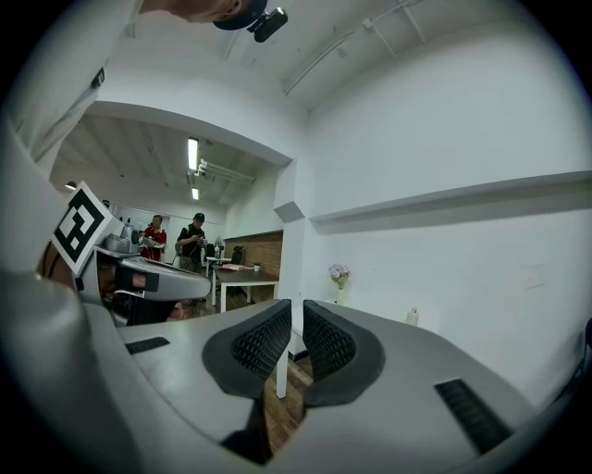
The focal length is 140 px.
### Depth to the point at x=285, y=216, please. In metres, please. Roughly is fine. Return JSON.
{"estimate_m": 1.6}

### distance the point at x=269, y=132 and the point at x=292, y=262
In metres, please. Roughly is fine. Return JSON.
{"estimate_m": 1.4}

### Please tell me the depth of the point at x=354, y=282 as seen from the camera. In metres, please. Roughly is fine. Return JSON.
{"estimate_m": 1.0}

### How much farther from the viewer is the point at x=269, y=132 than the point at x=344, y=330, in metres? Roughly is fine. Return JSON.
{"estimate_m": 1.2}

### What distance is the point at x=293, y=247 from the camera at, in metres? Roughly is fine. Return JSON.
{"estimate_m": 1.5}

